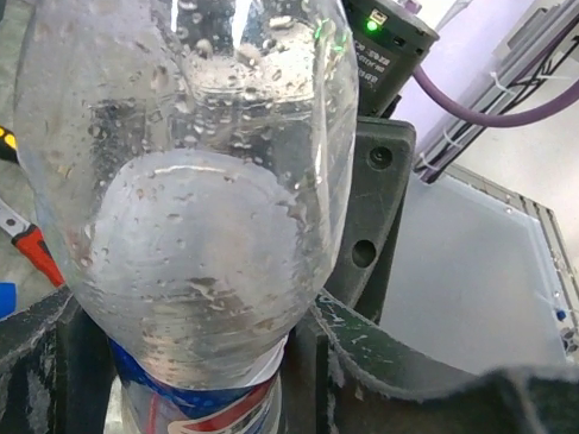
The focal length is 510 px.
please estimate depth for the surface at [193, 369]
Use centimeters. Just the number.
10.1
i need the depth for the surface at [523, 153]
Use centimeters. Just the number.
100.4
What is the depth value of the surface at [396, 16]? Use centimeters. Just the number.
23.6
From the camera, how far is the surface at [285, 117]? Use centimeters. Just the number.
7.8
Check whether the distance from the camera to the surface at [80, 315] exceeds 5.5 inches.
no
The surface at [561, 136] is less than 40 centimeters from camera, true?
no
